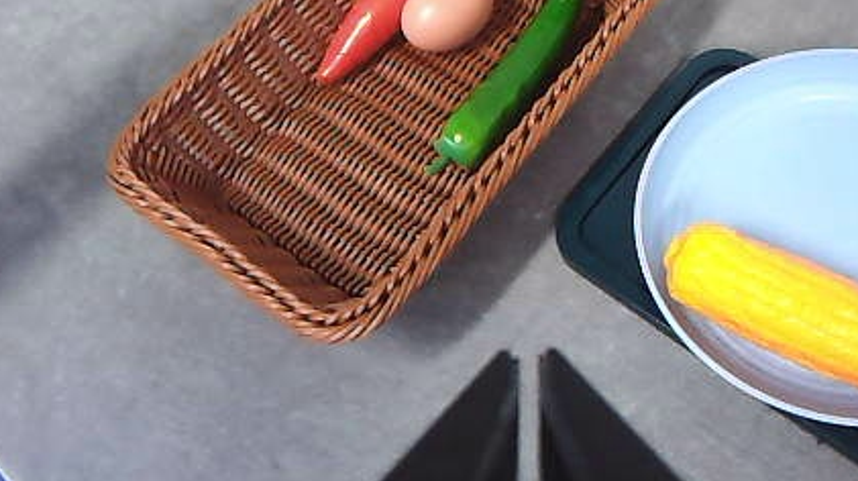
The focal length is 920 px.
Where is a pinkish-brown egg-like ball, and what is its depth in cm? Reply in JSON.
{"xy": [447, 13], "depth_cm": 52.7}
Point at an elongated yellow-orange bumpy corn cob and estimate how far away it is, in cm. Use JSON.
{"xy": [820, 312], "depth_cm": 40.0}
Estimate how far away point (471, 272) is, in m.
0.487
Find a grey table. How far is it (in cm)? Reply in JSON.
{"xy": [164, 424], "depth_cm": 47.0}
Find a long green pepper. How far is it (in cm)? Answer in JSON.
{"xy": [516, 68], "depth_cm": 51.0}
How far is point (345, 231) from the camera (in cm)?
50.3
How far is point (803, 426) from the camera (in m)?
0.418
